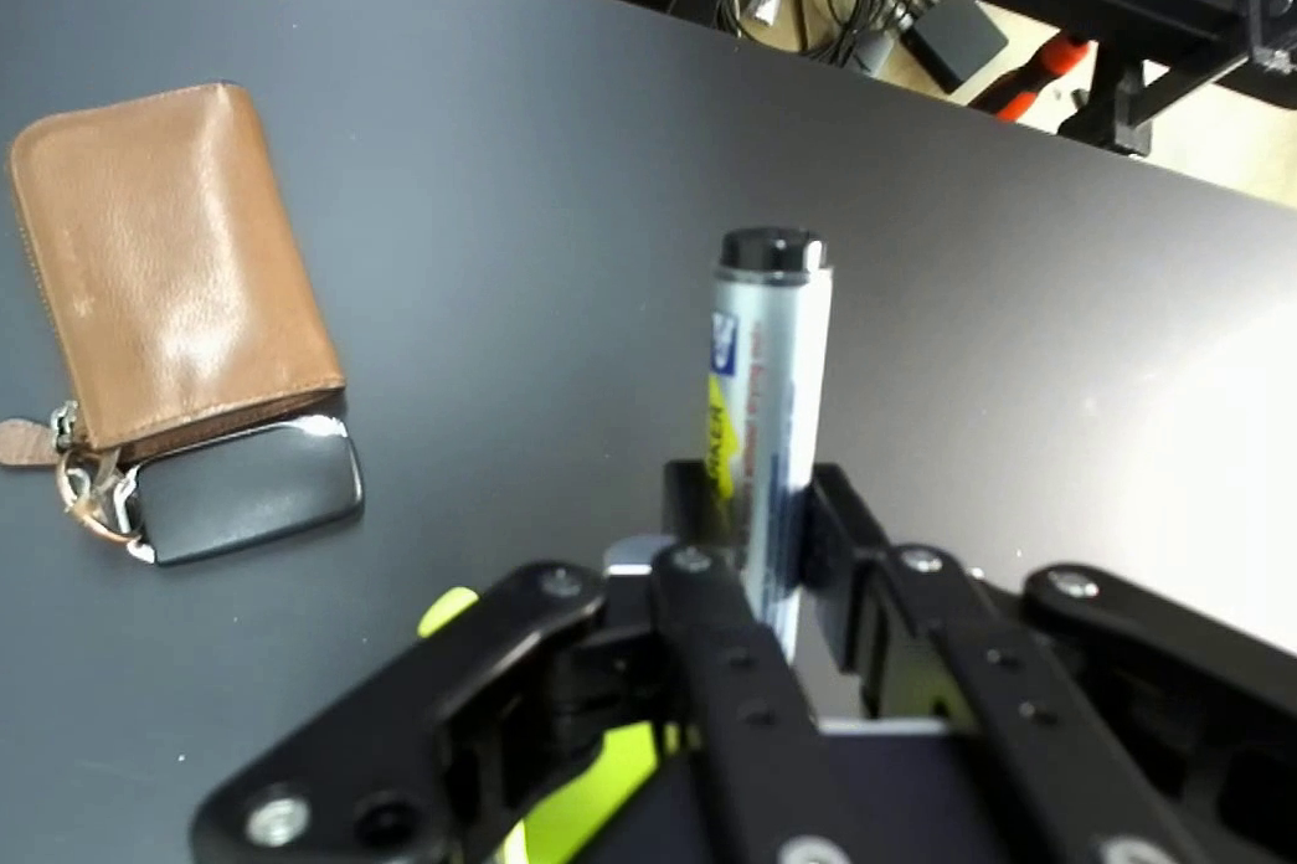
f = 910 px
- How broad is the dark key fob near (262, 483), in millimetres?
- 35 mm.
- What size is the dark key fob near (262, 483) along its longest edge, in millimetres?
- 70 mm.
- Give an estimate of the overall length of the brown case near (152, 216). [millimetres]
- 112 mm.
- distance camera the dark key fob near (262, 483)
[millimetres]
- 287 mm.
- Guess how far the brown case near (152, 216) is from the lens. [millimetres]
- 285 mm.
